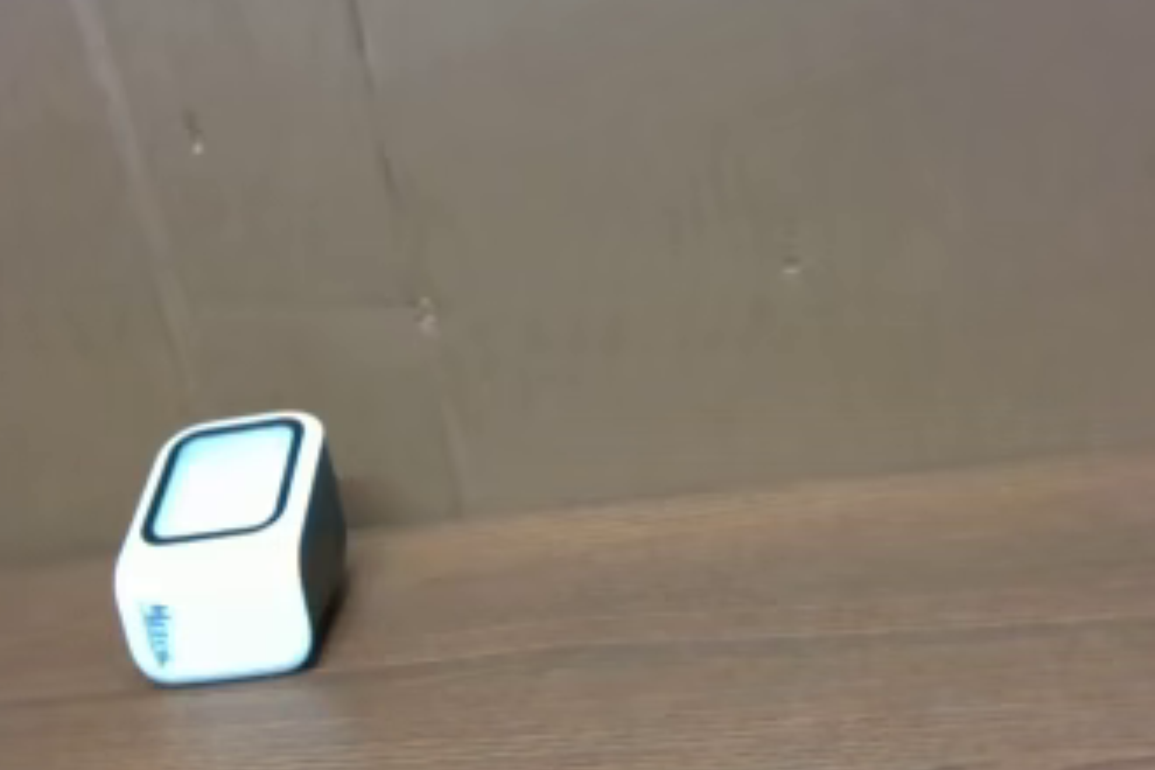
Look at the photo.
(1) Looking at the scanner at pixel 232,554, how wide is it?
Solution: 107 millimetres, roughly.
